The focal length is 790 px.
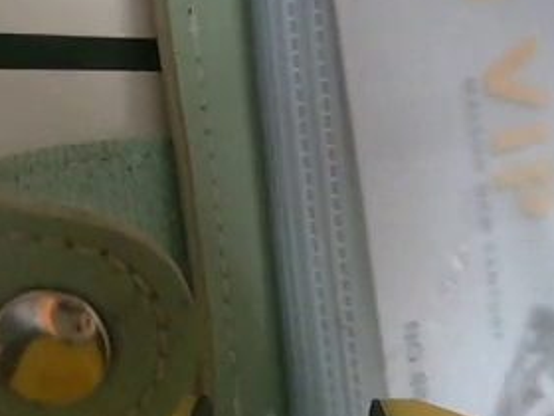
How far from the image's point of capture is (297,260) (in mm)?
104

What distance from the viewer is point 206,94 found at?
0.098m

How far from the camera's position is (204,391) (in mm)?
100

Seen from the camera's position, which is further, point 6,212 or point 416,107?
point 416,107

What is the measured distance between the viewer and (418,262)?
108mm

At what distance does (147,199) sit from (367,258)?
3.0cm

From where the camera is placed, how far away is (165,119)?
0.321 ft

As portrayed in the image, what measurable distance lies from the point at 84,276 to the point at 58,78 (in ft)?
0.075

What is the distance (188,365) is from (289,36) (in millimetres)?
43

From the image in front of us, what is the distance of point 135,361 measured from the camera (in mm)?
91

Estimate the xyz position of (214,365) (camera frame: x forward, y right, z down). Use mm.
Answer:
(101, -8, 20)

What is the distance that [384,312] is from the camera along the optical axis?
0.349ft

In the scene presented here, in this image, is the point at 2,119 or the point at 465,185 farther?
the point at 465,185

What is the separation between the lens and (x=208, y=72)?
9.8 cm

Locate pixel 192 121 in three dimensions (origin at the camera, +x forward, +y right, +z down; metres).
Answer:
(0.097, -0.010, -0.011)

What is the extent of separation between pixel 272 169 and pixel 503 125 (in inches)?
1.49

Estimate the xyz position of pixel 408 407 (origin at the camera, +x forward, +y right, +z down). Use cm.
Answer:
(8.8, 1.4, 2.2)

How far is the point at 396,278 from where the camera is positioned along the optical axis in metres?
0.107

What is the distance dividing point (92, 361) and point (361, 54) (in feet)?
0.170

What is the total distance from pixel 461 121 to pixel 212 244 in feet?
0.134
